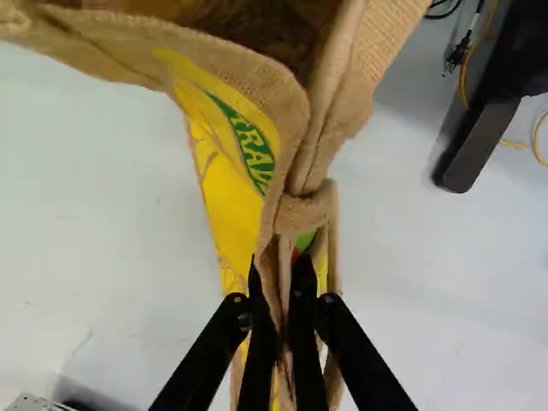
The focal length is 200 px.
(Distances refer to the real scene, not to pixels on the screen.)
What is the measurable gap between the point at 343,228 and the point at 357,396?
1.125ft

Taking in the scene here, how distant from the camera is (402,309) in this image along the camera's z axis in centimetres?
46.7

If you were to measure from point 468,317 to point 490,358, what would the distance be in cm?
17.0

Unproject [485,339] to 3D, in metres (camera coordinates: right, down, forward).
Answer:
(0.521, 0.322, 0.508)

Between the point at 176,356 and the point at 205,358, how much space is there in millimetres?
457

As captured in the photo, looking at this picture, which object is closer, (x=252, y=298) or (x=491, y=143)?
(x=252, y=298)

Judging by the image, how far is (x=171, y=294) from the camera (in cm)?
41.0

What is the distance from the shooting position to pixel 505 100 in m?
0.351

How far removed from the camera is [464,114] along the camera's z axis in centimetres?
39.9

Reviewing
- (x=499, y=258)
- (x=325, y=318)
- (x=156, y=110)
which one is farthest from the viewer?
(x=499, y=258)

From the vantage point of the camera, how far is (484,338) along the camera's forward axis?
19.99 inches

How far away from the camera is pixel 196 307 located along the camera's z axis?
1.375ft

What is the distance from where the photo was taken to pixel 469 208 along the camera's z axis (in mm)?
436

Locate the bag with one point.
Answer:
[233,206]

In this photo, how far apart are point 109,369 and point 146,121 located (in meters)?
0.515

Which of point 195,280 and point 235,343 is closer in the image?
point 235,343

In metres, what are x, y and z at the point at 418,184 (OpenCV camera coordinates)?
(0.278, -0.060, 0.416)

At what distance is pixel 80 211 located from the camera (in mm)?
366
